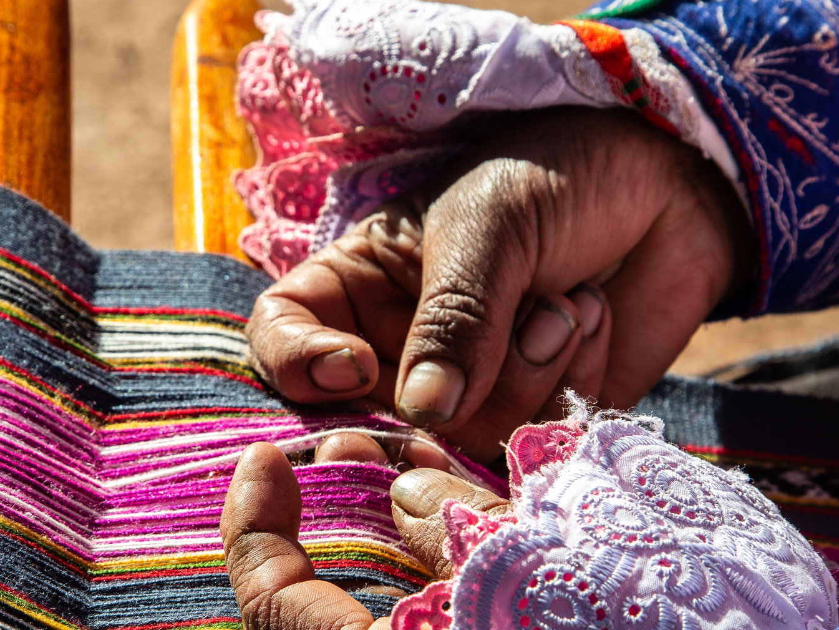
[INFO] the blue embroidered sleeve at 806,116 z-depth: 0.394 m
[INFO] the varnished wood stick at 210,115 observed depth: 0.435 m
